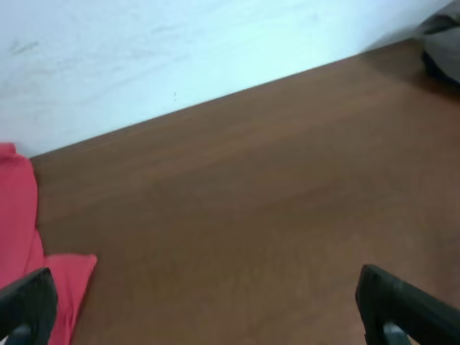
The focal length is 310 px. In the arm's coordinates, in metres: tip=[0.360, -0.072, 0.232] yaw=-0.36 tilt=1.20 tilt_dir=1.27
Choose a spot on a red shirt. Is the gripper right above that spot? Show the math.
Red shirt: at (7, 225)
Going straight down, the gripper lands: below the picture
Offset right in the picture ≈ -0.298 m
Offset up in the picture ≈ 0.181 m
Picture right, in the arm's axes = (cos(yaw), sin(yaw)) = (cos(-0.36), sin(-0.36)) = (0.936, -0.352)
Picture up, in the arm's axes = (-sin(yaw), cos(yaw)) = (0.352, 0.936)
Move = offset right × picture right + offset up × picture up = -0.298 × (0.936, -0.352) + 0.181 × (0.352, 0.936) = (-0.215, 0.274) m
New position = tip + move = (0.360, -0.072) + (-0.215, 0.274) = (0.145, 0.202) m
Distance to move = √((-0.215)² + 0.274²) = 0.348 m
Lined up (within 0.02 m)? 0.348 ≥ 0.02, so no
